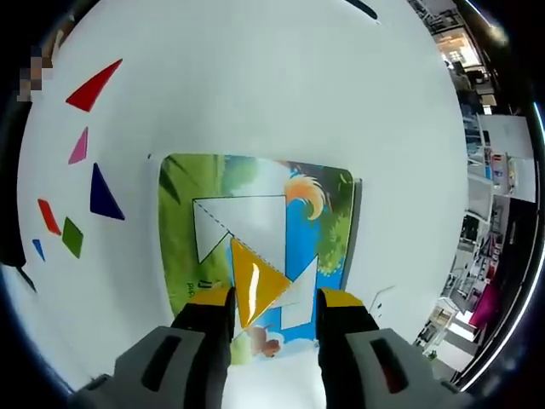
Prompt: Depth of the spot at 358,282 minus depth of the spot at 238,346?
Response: Around 70 millimetres, I think.

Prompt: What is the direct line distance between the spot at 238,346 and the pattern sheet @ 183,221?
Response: I'd say 125 millimetres.

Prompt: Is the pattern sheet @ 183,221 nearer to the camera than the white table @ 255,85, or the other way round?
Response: The pattern sheet, I think.

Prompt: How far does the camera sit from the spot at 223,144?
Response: The depth is 127 millimetres.

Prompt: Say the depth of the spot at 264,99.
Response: It's about 131 millimetres away.

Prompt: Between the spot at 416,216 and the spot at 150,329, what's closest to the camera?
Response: The spot at 150,329 is closer.

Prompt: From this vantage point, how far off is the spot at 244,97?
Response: I'd estimate 125 millimetres.

